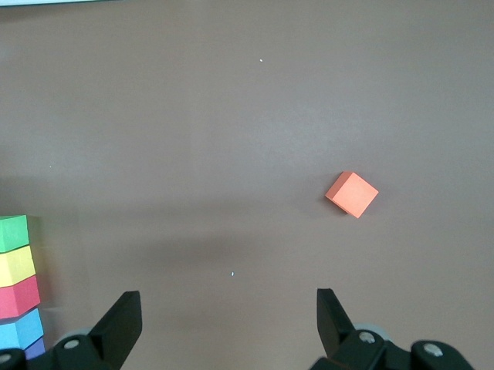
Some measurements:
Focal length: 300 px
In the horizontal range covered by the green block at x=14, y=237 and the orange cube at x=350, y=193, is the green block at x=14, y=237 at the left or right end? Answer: left
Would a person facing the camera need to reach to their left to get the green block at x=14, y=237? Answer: no
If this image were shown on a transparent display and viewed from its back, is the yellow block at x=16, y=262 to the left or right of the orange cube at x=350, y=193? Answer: right
